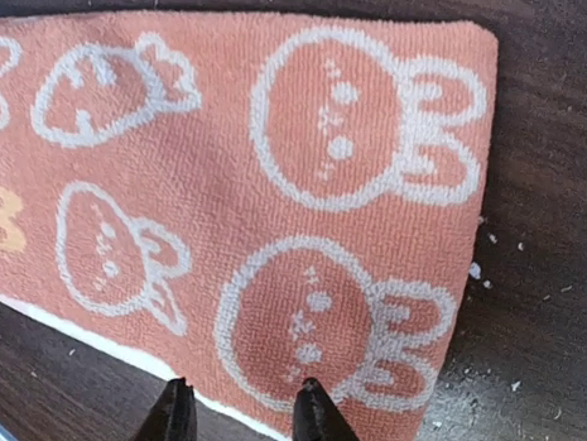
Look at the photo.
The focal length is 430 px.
Would you say the towel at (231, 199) is less than 0.1m from the gripper's fingertips?
A: Yes
B: No
A

